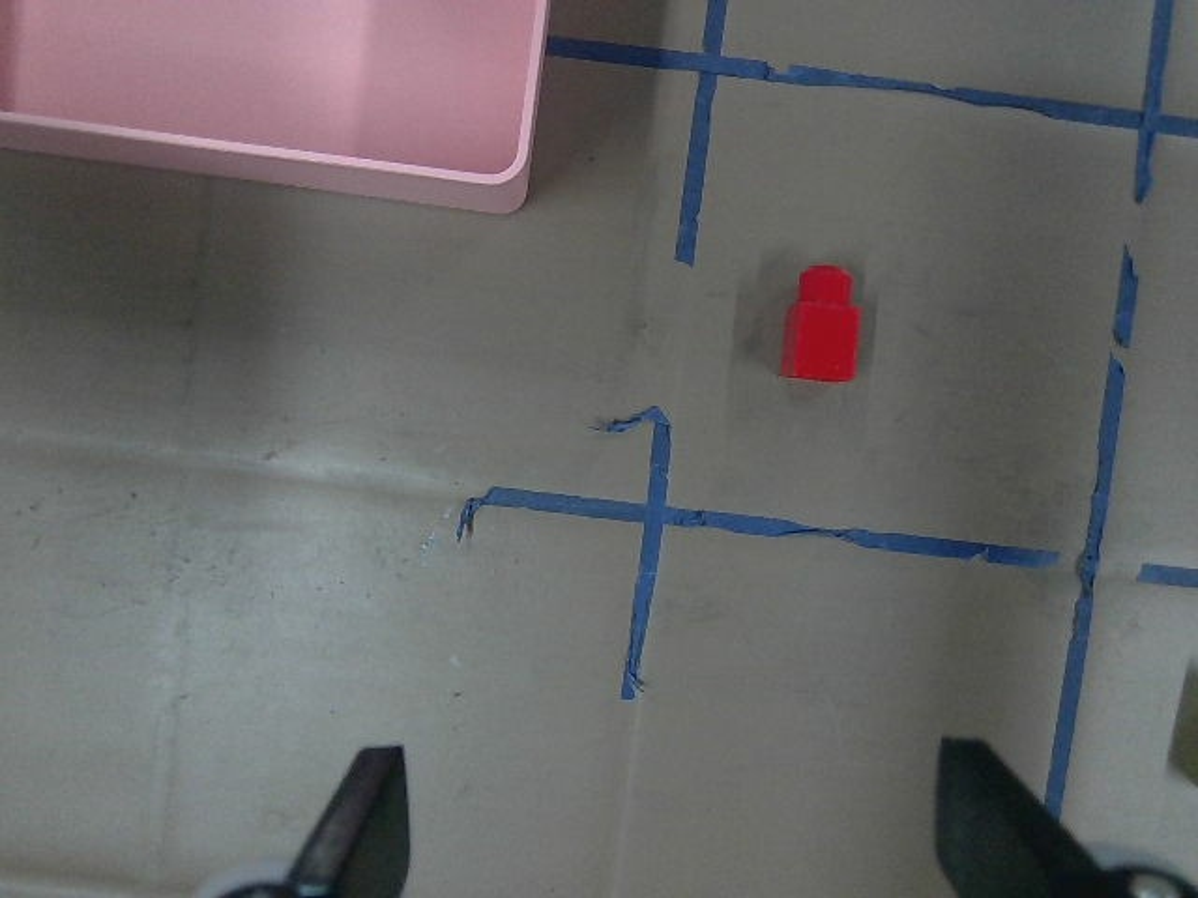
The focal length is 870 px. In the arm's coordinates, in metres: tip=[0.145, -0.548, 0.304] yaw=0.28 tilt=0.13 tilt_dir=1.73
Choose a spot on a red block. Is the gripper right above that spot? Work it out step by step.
Red block: pixel (826, 318)
Where the gripper would land: (619, 566)
Gap right in the picture ≈ 0.105 m
Gap up in the picture ≈ 0.125 m
Picture right, in the arm's axes = (cos(yaw), sin(yaw)) = (cos(0.28), sin(0.28)) = (0.961, 0.276)
Picture up, in the arm's axes = (-sin(yaw), cos(yaw)) = (-0.276, 0.961)
Move = gap right × picture right + gap up × picture up = 0.105 × (0.961, 0.276) + 0.125 × (-0.276, 0.961) = (0.066, 0.149) m
New position = tip + move = (0.145, -0.548) + (0.066, 0.149) = (0.211, -0.399) m
Distance to move = √(0.066² + 0.149²) = 0.163 m
Lined up (within 0.02 m)? 0.163 ≥ 0.02, so no
